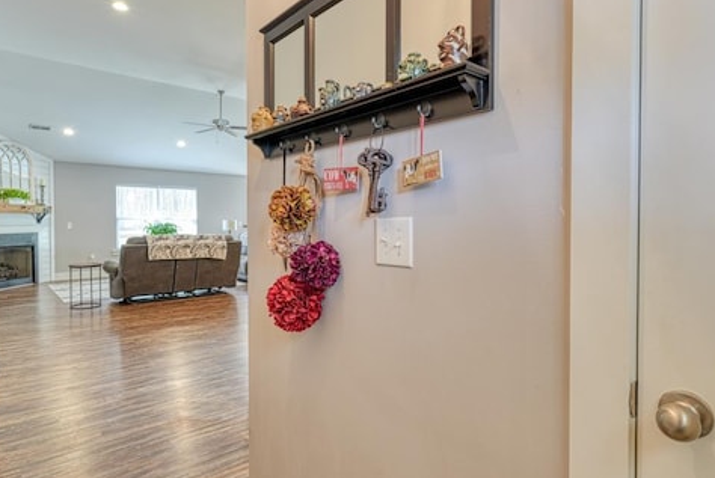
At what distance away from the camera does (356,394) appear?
1217mm

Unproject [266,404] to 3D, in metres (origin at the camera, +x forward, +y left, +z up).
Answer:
(1.61, 0.34, -0.60)

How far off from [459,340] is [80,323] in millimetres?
5283

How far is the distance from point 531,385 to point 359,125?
0.73 metres

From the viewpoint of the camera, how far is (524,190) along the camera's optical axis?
0.82m

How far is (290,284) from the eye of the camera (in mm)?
1281

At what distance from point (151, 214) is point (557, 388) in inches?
424

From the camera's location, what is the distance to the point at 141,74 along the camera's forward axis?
608 centimetres

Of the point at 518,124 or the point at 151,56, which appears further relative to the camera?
the point at 151,56

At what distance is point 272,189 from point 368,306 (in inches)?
23.8

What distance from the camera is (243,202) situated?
38.6 ft

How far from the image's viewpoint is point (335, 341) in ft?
4.24

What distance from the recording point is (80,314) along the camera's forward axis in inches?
213

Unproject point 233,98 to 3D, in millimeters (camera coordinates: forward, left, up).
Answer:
(7300, 2104, 2366)

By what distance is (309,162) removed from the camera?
4.30 feet

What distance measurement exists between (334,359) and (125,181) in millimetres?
10060

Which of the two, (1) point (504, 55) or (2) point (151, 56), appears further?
(2) point (151, 56)

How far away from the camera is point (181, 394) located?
3.02 metres

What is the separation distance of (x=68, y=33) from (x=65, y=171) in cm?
527

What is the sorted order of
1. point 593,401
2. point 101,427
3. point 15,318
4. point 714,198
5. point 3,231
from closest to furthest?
point 714,198
point 593,401
point 101,427
point 15,318
point 3,231

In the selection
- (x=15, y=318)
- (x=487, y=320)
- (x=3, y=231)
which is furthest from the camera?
(x=3, y=231)

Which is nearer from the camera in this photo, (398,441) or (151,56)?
(398,441)

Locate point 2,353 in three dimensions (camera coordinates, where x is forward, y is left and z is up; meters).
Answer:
(3.81, 3.13, -1.01)
